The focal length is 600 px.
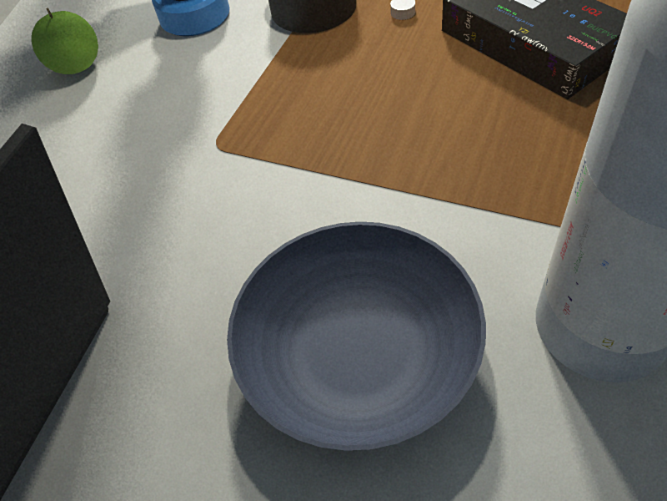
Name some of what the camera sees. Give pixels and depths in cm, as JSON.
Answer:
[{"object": "bowl", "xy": [356, 336], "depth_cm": 42.7}, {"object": "cap", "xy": [403, 9], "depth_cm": 64.7}]

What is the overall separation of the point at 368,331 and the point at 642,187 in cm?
21.5

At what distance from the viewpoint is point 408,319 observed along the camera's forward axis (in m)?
0.431

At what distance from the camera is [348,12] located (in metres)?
0.663

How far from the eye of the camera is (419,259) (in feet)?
1.427

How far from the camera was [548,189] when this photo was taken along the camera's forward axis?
0.493 metres

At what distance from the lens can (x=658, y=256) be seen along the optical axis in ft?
0.942

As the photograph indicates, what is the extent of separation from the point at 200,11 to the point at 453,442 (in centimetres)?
52.1

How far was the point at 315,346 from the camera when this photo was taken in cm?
42.6

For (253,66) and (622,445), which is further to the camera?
(253,66)

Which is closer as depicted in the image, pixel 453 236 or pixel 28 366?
pixel 28 366

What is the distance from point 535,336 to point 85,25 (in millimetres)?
541

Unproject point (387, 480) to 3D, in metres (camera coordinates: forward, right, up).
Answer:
(0.370, 0.033, -0.141)

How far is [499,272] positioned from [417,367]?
0.102 m

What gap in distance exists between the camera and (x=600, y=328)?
350 mm

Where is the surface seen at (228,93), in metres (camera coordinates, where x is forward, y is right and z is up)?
(0.613, -0.106, 0.160)

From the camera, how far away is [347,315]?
0.438 meters
